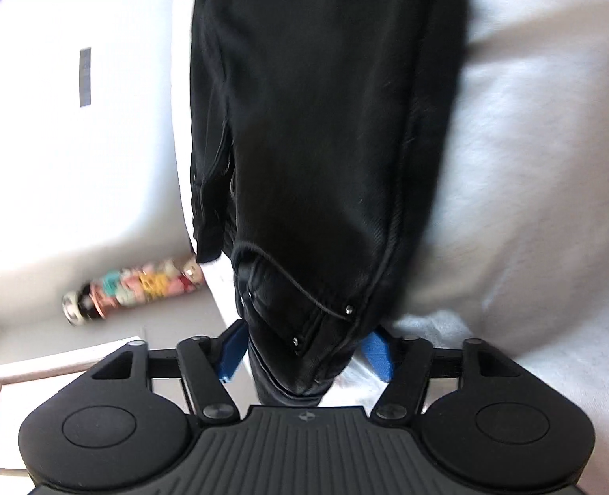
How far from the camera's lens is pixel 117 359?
0.073 metres

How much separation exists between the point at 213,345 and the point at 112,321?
2.110 metres

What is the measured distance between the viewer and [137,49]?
1.278m

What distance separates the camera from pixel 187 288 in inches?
76.19

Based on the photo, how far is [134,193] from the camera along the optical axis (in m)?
1.691

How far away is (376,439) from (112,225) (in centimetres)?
212.9

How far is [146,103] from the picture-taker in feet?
4.830

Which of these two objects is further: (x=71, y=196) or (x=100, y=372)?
(x=71, y=196)

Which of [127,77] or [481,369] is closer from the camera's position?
[481,369]

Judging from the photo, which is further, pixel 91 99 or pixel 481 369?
pixel 91 99

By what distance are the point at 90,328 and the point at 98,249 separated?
57.2 cm

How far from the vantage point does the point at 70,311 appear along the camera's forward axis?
5.117 ft

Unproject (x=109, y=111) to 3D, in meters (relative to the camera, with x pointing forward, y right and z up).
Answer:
(1.383, -1.215, 0.853)

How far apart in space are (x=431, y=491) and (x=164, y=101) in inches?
78.07

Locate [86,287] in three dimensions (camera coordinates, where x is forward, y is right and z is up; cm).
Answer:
(164.5, -154.2, -27.3)

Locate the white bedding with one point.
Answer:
(533, 189)

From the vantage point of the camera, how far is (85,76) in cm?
119.6

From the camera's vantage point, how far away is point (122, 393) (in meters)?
0.056
